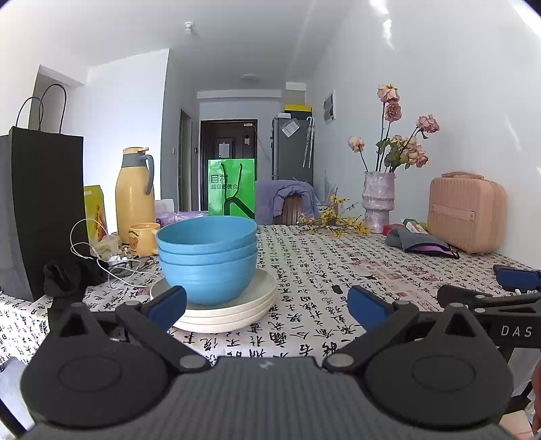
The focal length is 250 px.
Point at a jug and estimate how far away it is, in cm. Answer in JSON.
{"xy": [134, 191], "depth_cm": 69.7}
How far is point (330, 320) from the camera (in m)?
0.342
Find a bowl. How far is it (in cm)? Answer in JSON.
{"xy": [209, 284], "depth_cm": 29.8}
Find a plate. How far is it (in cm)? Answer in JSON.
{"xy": [256, 289], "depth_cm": 40.9}
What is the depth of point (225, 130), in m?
4.899
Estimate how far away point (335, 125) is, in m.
2.392
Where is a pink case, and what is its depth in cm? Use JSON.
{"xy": [466, 205], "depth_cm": 59.3}
